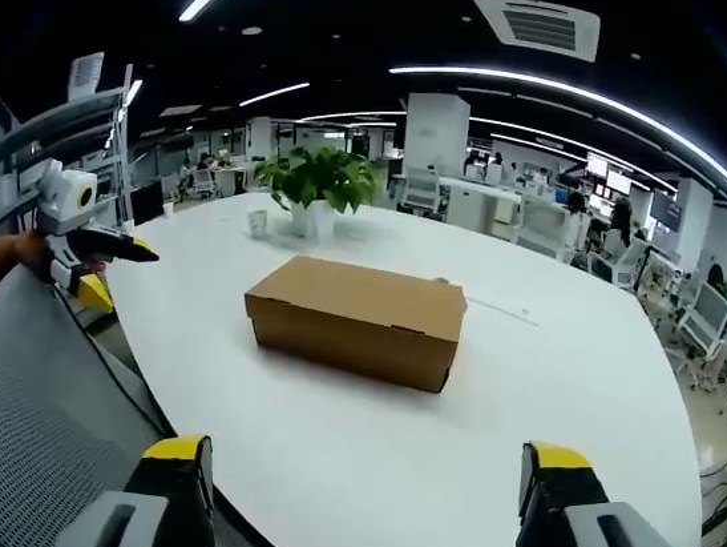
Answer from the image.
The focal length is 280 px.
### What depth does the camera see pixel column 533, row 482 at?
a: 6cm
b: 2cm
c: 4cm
a

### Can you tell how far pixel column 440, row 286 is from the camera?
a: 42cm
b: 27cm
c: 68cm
a

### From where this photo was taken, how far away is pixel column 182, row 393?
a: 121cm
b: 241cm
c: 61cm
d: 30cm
d

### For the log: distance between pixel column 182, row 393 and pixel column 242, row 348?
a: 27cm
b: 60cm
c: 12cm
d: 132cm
c

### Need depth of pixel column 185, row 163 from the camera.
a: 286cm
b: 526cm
b

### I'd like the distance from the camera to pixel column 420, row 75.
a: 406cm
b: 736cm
a

